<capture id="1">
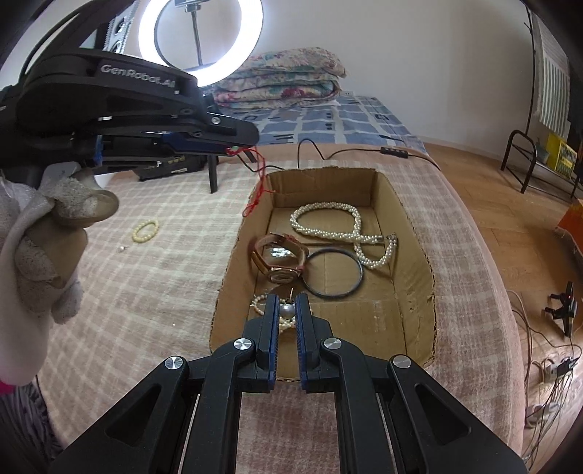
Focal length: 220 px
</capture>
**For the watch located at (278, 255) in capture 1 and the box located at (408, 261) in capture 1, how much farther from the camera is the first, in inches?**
Relative to the camera, the watch located at (278, 255) in capture 1 is deeper than the box located at (408, 261) in capture 1 by 2.9 inches.

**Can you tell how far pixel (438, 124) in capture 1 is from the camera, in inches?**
The z-distance from the camera to pixel (438, 124) in capture 1 is 46.6 inches.

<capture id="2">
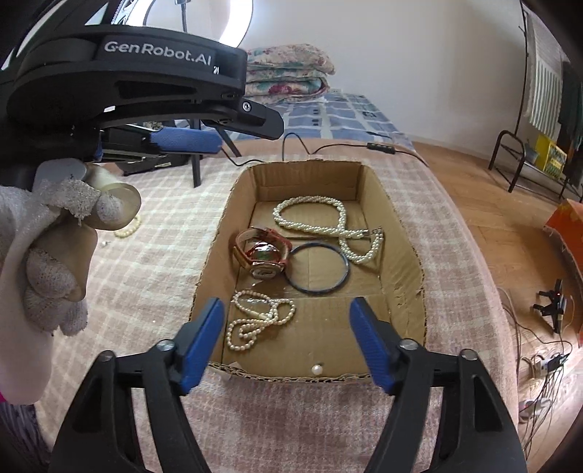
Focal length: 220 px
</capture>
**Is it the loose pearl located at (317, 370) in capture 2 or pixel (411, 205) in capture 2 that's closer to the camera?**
Of the loose pearl located at (317, 370) in capture 2 and pixel (411, 205) in capture 2, the one in front from the camera's view is the loose pearl located at (317, 370) in capture 2.

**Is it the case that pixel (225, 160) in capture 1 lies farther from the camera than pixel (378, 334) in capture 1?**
Yes.

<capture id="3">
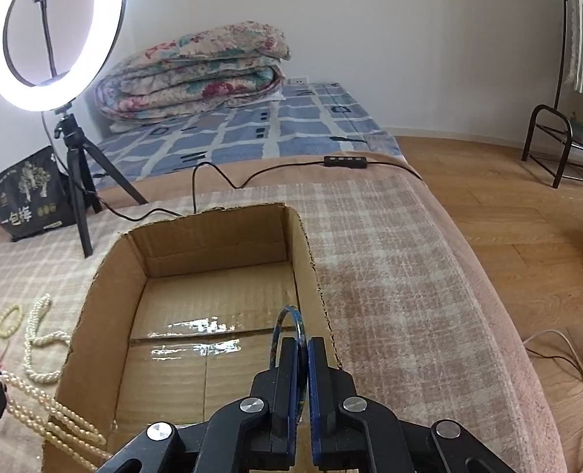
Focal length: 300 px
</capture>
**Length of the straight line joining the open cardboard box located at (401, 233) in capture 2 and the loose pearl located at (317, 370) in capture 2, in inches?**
Measured in 3D, the distance from the open cardboard box located at (401, 233) in capture 2 to the loose pearl located at (317, 370) in capture 2 is 5.6 inches.

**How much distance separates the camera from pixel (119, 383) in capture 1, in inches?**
Pixel (119, 383) in capture 1 sits 6.4 inches from the camera.

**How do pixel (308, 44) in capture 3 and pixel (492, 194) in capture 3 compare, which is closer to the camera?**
Pixel (308, 44) in capture 3 and pixel (492, 194) in capture 3 differ in depth, and the closer of them is pixel (492, 194) in capture 3.

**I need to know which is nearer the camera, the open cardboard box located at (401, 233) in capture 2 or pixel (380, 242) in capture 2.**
The nearer to the camera, of the open cardboard box located at (401, 233) in capture 2 and pixel (380, 242) in capture 2, is the open cardboard box located at (401, 233) in capture 2.

